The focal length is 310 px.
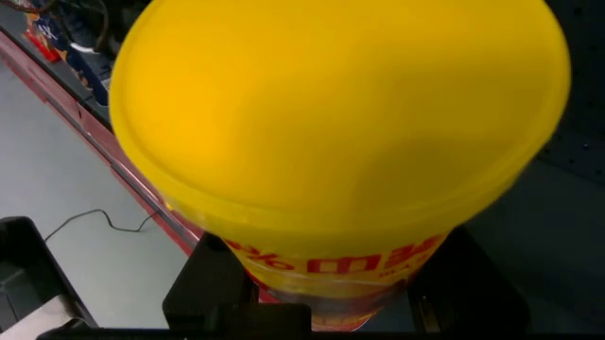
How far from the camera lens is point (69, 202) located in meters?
1.423

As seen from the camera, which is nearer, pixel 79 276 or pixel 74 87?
pixel 74 87

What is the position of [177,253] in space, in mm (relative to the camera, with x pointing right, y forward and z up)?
(-502, 1257, -342)

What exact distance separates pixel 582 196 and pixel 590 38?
153 millimetres

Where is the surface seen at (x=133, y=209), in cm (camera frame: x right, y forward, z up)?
(-74.9, 138.8, -17.9)

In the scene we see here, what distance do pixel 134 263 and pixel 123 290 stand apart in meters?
0.105

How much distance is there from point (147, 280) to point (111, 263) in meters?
0.190

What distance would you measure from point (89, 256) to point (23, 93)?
107.6 cm

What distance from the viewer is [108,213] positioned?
4.577ft

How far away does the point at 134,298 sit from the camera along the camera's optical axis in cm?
117.9

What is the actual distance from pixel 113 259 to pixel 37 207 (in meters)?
0.478

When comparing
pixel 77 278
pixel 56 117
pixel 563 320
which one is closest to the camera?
pixel 563 320

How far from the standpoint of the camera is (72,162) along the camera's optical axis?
152.1 cm

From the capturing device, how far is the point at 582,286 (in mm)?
260

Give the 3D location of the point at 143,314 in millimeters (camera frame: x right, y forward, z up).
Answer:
(-585, 1146, -540)

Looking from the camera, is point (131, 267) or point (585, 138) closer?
point (585, 138)

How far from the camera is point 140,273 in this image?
1.233 m

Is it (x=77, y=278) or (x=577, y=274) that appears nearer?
(x=577, y=274)

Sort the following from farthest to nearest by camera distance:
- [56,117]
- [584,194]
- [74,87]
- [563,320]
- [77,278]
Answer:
[56,117]
[77,278]
[74,87]
[584,194]
[563,320]

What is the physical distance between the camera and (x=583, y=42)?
0.848ft

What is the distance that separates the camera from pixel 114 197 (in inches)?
56.39

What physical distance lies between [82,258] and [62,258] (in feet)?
0.263

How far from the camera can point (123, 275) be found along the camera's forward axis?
123.2 centimetres
